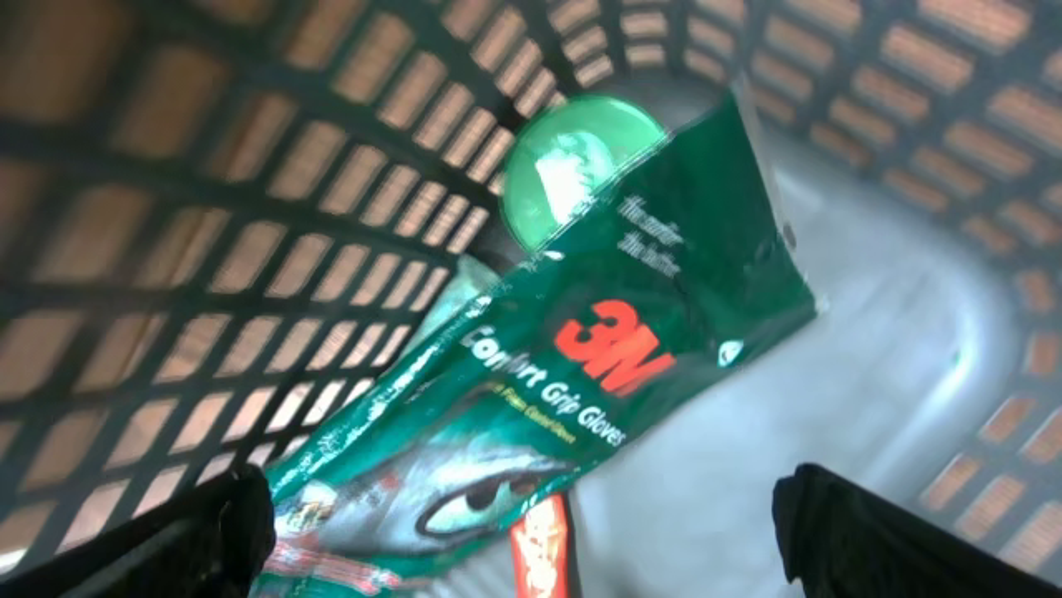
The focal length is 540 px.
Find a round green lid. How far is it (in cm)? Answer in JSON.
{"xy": [581, 138], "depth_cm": 19.4}
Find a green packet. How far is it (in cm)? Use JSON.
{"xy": [657, 296], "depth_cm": 19.0}
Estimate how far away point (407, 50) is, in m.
0.163
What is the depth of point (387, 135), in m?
0.181
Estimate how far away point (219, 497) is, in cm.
8.0
